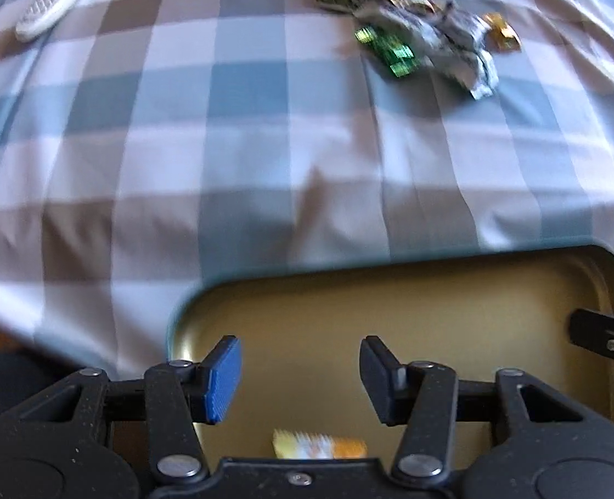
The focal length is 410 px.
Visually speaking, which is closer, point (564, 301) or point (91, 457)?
point (91, 457)

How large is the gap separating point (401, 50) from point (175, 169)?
0.215 meters

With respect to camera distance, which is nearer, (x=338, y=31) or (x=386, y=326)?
(x=386, y=326)

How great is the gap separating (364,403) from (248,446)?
74 millimetres

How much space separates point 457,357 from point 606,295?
0.445 feet

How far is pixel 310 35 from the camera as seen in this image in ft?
1.110

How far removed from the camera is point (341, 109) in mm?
309

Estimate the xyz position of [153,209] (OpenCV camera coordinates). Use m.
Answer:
(-0.108, -0.028, 0.273)

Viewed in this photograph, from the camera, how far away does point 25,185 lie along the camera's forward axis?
0.274 metres

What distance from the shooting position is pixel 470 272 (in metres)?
0.257

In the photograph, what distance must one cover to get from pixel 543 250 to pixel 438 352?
99 millimetres

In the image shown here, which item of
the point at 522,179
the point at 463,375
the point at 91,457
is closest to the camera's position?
the point at 91,457

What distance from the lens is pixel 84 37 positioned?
333 millimetres

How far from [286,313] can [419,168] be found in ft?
0.480

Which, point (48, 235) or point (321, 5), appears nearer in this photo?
point (48, 235)

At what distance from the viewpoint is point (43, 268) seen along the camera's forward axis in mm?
262

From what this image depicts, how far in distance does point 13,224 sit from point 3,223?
0.039ft

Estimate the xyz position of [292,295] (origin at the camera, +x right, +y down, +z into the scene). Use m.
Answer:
(-0.009, 0.028, 0.247)

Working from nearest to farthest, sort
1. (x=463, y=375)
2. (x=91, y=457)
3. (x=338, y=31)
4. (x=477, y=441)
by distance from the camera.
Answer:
1. (x=91, y=457)
2. (x=477, y=441)
3. (x=463, y=375)
4. (x=338, y=31)

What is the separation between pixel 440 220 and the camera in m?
0.270

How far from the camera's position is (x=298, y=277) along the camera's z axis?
0.788ft

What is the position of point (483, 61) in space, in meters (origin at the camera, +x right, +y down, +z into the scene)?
(0.150, -0.160, 0.298)

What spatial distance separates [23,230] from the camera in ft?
0.862
